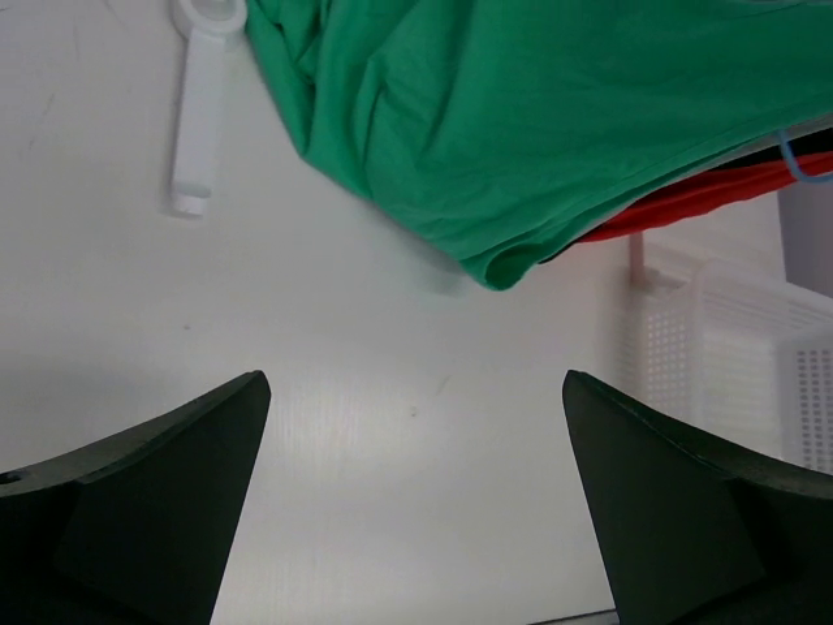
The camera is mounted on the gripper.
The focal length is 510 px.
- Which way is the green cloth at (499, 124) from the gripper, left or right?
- right
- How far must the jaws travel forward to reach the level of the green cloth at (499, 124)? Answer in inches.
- 12.0 inches
